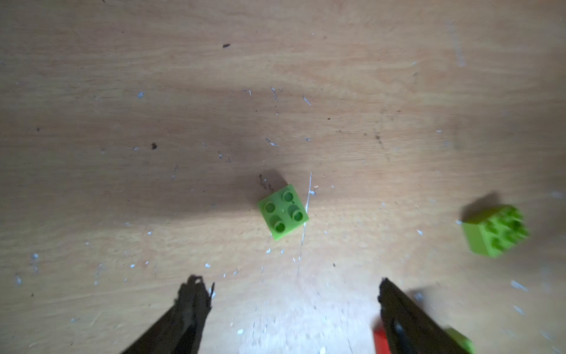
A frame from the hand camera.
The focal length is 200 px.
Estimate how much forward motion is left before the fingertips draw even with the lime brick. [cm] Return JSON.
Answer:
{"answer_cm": 6.7}
